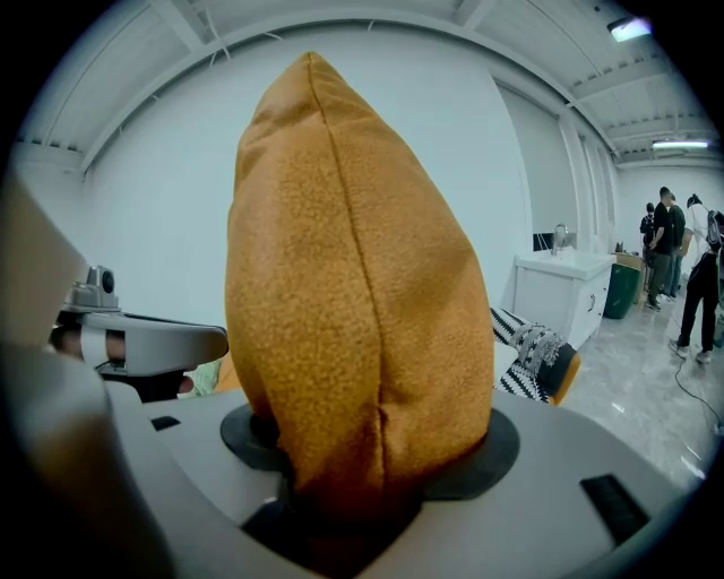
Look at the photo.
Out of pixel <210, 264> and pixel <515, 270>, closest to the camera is pixel <210, 264>.
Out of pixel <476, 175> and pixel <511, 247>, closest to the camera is pixel <476, 175>.
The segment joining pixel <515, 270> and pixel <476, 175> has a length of 71.5 centimetres.
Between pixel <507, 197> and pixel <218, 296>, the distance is 190.7 centimetres.
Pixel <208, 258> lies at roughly 75.0 centimetres from the camera.
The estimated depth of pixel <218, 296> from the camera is 81.0 centimetres.
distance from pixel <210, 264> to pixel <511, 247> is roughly 189.3 centimetres
